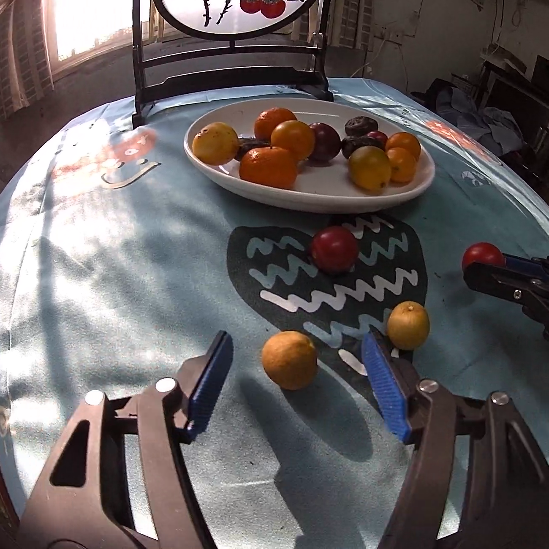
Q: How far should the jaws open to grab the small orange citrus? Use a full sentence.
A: Edge to edge, the small orange citrus spans 0.026 meters.
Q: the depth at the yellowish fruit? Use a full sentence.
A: The range from the camera to the yellowish fruit is 0.128 meters.
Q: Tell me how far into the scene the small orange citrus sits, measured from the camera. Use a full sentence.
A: In this image, the depth of the small orange citrus is roughly 0.111 meters.
